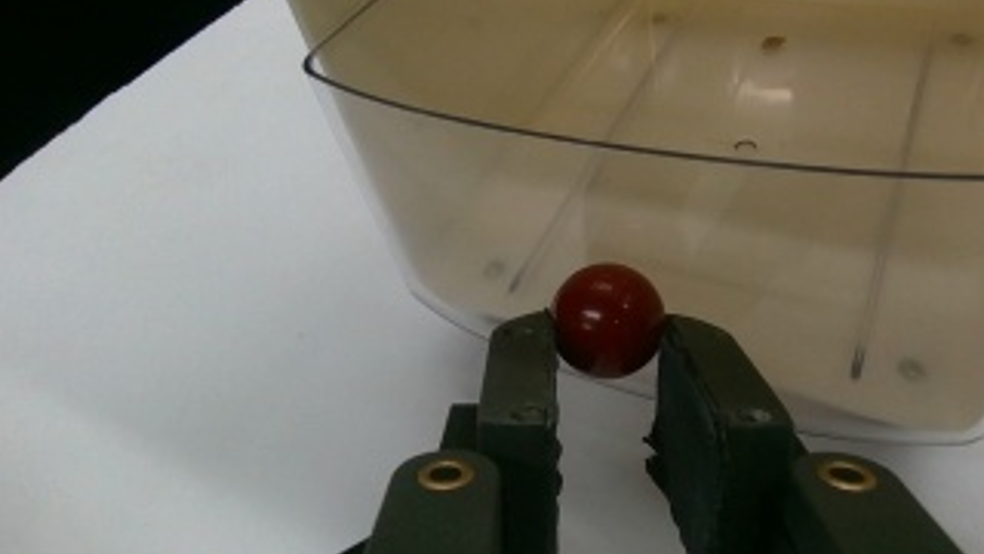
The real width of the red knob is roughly eighteen millimetres.
